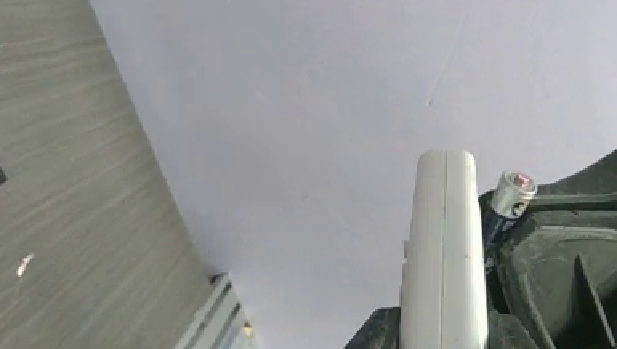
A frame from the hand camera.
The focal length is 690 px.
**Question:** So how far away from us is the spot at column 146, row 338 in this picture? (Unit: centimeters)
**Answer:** 67.7 centimeters, roughly.

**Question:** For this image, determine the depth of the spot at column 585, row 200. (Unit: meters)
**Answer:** Roughly 0.218 meters.

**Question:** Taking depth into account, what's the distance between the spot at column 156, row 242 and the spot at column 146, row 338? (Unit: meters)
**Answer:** 0.115 meters or so.

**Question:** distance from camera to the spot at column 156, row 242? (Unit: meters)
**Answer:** Estimated at 0.758 meters.

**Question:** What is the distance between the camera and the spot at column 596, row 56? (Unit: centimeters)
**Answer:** I'd estimate 75.8 centimeters.

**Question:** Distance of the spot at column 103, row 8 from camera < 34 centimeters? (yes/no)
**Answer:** No.

